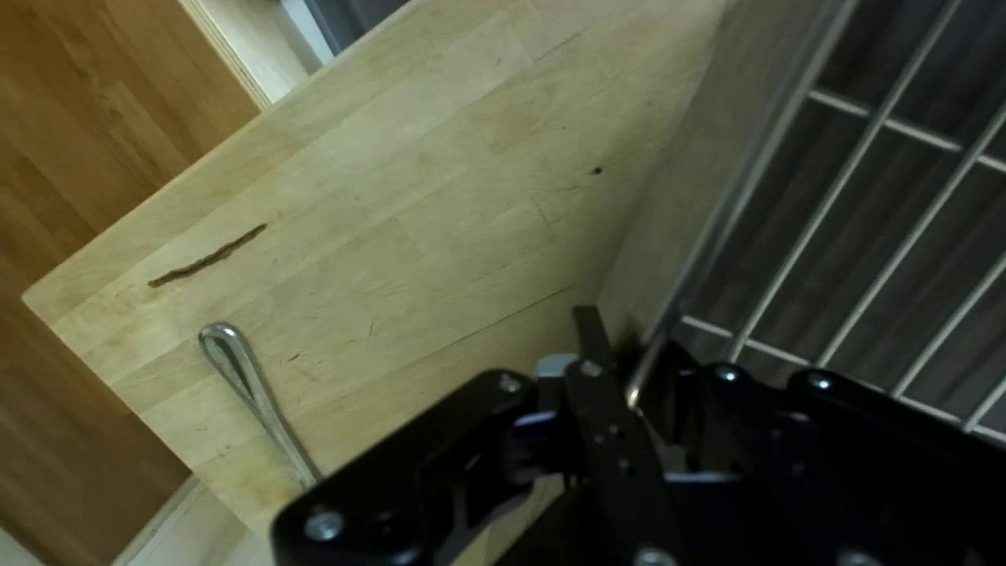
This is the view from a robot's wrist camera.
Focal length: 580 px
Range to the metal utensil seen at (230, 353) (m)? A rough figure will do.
0.31 meters.
